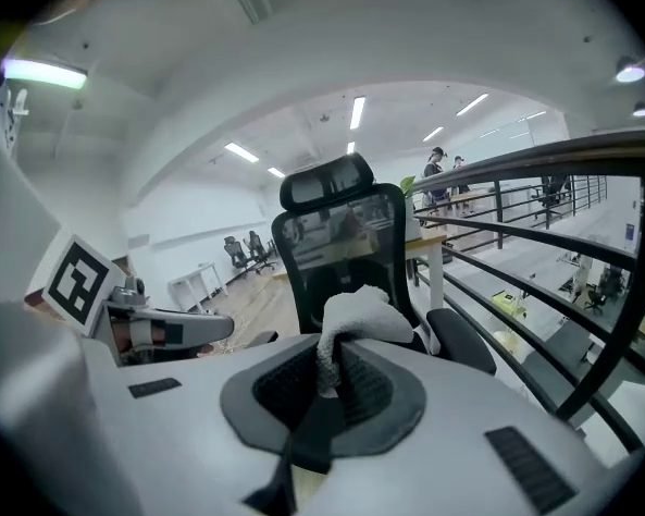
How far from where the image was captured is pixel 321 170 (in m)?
0.590

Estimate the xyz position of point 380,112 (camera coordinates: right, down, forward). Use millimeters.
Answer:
(1349, -3489, 2992)

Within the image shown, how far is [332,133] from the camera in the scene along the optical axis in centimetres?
388.6

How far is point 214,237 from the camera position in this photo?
3.584 m

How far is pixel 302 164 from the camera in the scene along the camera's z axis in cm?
504.5

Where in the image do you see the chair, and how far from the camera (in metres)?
(339,240), 0.587 metres

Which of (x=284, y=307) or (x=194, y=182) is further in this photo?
(x=194, y=182)

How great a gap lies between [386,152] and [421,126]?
1.375 meters

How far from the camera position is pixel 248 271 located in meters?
4.528

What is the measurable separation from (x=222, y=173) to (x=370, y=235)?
4926mm

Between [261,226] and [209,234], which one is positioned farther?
[261,226]

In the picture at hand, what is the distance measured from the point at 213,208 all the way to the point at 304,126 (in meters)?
2.982

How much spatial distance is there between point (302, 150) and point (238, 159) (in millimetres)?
1923

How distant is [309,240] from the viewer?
0.623 m

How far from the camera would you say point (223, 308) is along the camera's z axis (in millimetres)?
2460

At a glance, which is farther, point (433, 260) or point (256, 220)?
point (256, 220)

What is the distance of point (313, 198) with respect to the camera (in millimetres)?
599

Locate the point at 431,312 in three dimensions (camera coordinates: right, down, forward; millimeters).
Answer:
(298, 154, 388)

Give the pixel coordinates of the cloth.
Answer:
(361, 317)

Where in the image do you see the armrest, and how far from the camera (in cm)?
(466, 343), 25.9 cm
